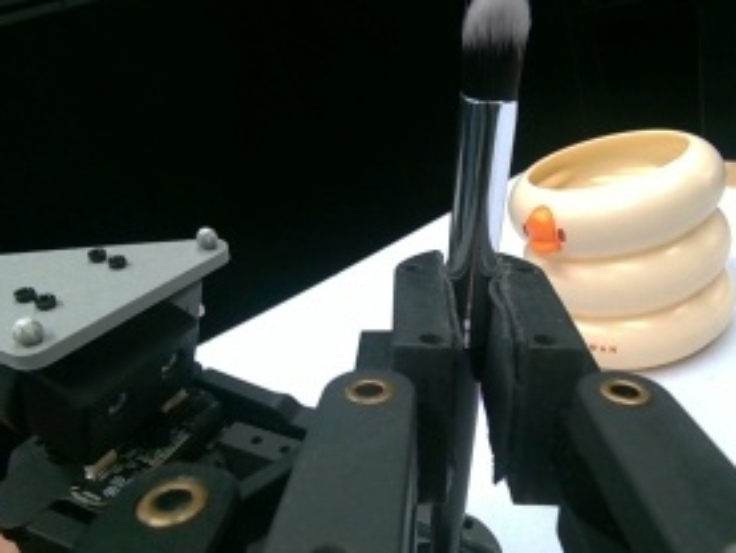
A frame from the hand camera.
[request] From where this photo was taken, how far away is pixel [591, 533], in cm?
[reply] 6.9 cm.
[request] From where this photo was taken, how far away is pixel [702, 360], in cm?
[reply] 26.8 cm.
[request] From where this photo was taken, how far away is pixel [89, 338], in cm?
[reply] 14.7 cm.
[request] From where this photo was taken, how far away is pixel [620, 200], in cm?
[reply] 23.8 cm.
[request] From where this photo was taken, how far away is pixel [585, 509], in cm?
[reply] 7.0 cm.
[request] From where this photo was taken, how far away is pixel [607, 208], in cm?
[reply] 24.0 cm.
